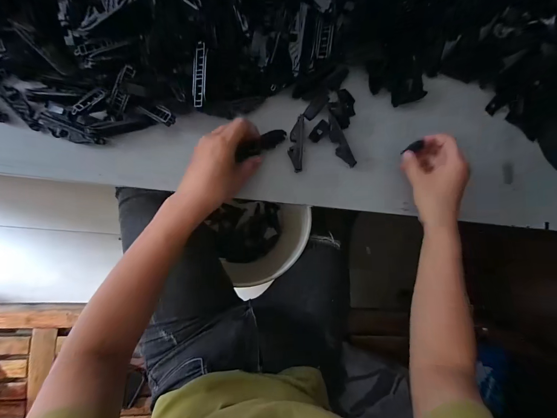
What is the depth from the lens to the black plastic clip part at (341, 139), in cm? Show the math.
Opposite edges: (328, 110), (353, 166)
Physical size across the line of sight ≈ 8.9 cm
Apparent size = √((353 - 328)² + (166 - 110)²) = 61 px
Focal length ≈ 260 px
Depth = focal length · physical size / apparent size = 260 · 8.9 / 61 = 37.9 cm
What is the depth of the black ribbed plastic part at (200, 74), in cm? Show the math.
Opposite edges: (200, 41), (198, 108)
Physical size across the line of sight ≈ 8.2 cm
Apparent size = √((200 - 198)² + (108 - 41)²) = 67 px
Depth = focal length · physical size / apparent size = 260 · 8.2 / 67 = 31.8 cm
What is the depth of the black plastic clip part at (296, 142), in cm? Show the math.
Opposite edges: (300, 115), (296, 172)
Physical size across the line of sight ≈ 8.2 cm
Apparent size = √((300 - 296)² + (172 - 115)²) = 57 px
Depth = focal length · physical size / apparent size = 260 · 8.2 / 57 = 37.4 cm
